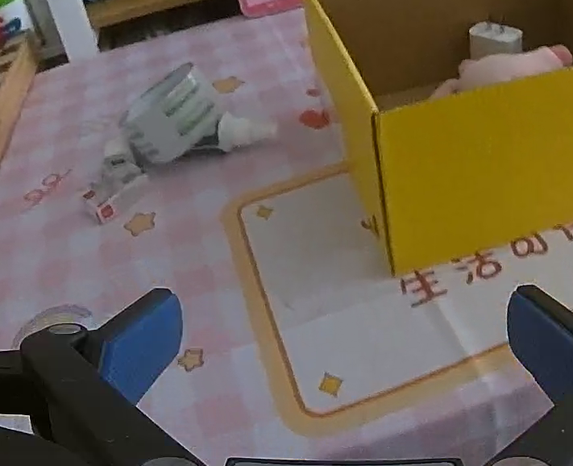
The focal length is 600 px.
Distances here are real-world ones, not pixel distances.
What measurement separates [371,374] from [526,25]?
14.12 inches

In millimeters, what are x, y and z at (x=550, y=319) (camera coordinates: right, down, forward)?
(52, 18, 111)

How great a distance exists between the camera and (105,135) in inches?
22.44

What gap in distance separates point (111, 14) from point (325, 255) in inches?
20.64

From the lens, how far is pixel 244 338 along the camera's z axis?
357 millimetres

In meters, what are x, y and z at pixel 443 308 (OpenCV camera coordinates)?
(0.090, 0.045, 0.341)

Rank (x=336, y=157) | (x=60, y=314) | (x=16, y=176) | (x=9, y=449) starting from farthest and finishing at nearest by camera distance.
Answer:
1. (x=16, y=176)
2. (x=336, y=157)
3. (x=60, y=314)
4. (x=9, y=449)

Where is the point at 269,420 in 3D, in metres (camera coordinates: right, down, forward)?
(-0.010, 0.100, 0.311)

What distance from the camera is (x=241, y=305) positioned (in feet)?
1.231

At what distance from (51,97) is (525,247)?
0.558 metres

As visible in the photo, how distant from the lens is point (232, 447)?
30.2cm

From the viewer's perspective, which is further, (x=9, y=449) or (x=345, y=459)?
(x=345, y=459)

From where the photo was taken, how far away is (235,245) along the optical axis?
418 millimetres

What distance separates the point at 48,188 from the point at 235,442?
0.323 m

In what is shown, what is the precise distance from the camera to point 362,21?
47.3 centimetres

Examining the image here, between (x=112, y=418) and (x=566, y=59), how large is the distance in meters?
0.392

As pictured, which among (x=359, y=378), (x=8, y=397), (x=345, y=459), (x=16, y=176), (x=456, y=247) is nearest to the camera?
(x=8, y=397)

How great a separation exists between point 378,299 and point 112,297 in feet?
0.590

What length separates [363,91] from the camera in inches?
11.97

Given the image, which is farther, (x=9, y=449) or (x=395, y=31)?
(x=395, y=31)

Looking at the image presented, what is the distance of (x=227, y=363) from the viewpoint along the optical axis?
1.131 feet

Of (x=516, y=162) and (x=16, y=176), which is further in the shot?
(x=16, y=176)

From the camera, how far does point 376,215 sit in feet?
1.203
